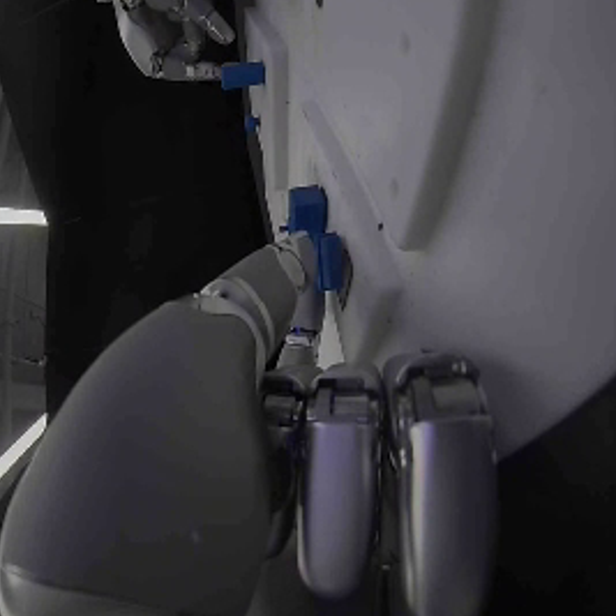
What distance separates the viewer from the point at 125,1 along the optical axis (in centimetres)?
21.7

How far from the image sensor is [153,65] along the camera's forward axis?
0.827ft

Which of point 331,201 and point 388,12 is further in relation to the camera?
point 331,201

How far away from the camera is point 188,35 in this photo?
0.845ft

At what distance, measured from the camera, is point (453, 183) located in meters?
0.075

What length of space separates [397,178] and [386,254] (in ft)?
0.101

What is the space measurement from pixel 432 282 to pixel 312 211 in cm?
7.6

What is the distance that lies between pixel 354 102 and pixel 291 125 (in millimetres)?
139

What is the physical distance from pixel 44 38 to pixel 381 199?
1.394m

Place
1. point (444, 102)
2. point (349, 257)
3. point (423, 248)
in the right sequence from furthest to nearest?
1. point (349, 257)
2. point (423, 248)
3. point (444, 102)

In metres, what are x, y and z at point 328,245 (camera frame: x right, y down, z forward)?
(0.009, -0.021, 0.134)

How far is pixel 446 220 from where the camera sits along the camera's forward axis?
8.0 centimetres

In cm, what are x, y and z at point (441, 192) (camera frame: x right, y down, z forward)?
(3.5, -2.3, 7.7)

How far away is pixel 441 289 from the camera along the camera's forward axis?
0.086m

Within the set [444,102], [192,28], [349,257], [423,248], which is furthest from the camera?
[192,28]

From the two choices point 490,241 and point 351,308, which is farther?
point 351,308

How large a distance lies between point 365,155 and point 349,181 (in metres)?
0.031

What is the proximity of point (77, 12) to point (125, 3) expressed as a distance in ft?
3.126

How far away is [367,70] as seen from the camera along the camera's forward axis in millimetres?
88

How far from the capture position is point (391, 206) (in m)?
0.091

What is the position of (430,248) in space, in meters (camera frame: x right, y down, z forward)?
(0.036, -0.014, 0.089)

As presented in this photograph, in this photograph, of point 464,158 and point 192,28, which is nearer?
point 464,158

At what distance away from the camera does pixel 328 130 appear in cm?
15.2
